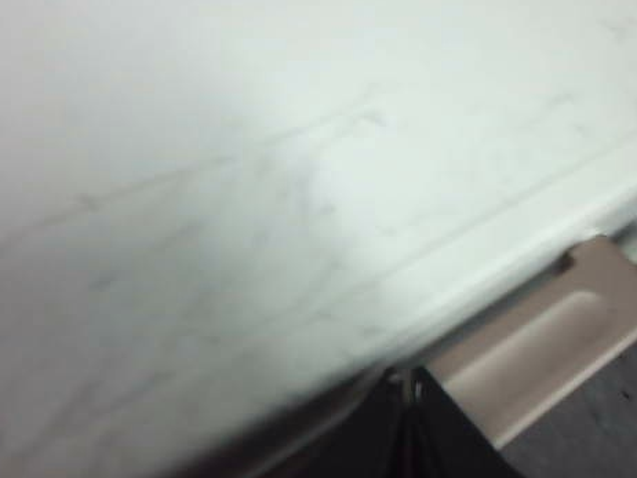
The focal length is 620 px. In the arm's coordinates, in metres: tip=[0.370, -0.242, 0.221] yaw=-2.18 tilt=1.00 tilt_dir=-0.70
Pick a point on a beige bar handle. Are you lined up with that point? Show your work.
Beige bar handle: at (530, 354)
Going straight down, the gripper lands at: (407, 364)
Error right in the image: about 0.028 m
Error up in the image: about 0.005 m
Image right, in the arm's axes = (cos(yaw), sin(yaw)) = (cos(-2.18), sin(-2.18)) = (-0.572, -0.820)
Image up, in the arm's axes = (-sin(yaw), cos(yaw)) = (0.820, -0.572)
Move = error right * image right + error up * image up = 0.028 * (-0.572, -0.820) + 0.005 * (0.820, -0.572) = (-0.012, -0.026) m
New position = tip + move = (0.370, -0.242) + (-0.012, -0.026) = (0.358, -0.268) m
Distance to move = sqrt((-0.012)^2 + (-0.026)^2) = 0.029 m
Lined up (within 0.02 m)? 0.029 >= 0.02, so no
